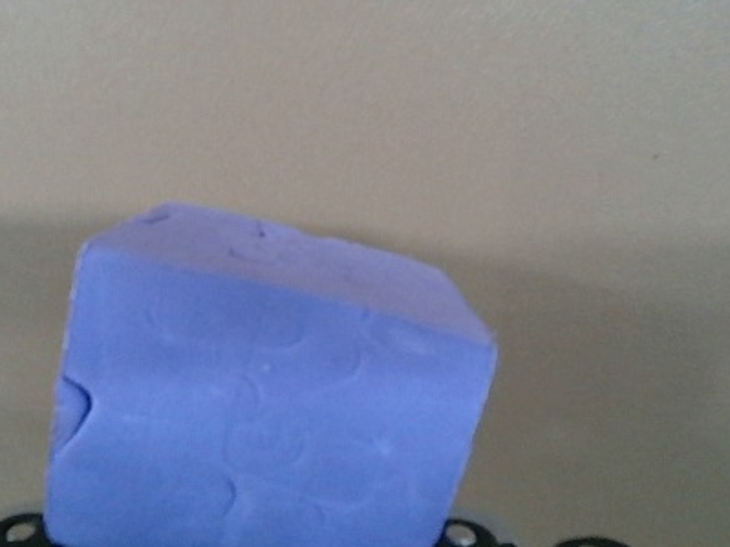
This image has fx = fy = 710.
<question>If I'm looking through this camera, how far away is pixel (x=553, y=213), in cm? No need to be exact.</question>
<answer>20 centimetres</answer>
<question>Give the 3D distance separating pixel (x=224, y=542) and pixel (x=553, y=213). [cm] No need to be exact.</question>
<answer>13 centimetres</answer>
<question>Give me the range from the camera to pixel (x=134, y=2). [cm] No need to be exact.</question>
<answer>18 centimetres</answer>
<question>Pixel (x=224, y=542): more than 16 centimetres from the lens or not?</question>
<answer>no</answer>
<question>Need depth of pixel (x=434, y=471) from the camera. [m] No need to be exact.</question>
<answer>0.10 metres</answer>
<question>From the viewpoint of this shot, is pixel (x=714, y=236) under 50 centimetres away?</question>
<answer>yes</answer>
